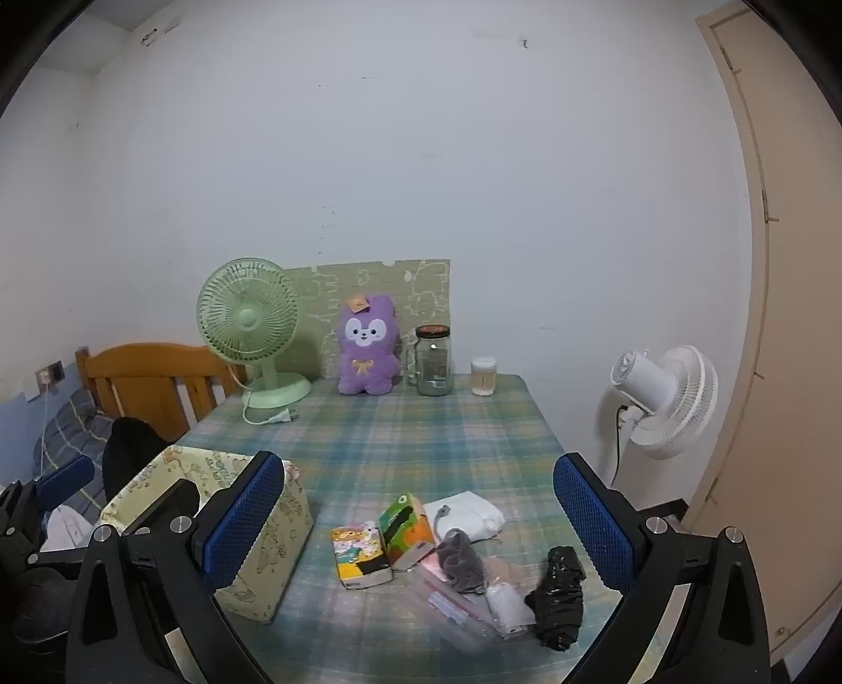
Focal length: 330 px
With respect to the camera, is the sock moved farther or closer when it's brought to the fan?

farther

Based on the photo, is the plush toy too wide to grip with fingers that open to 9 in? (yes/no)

no

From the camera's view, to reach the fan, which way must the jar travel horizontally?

left

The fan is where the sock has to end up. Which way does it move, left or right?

left

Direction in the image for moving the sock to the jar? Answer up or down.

up

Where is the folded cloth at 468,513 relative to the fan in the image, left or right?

right

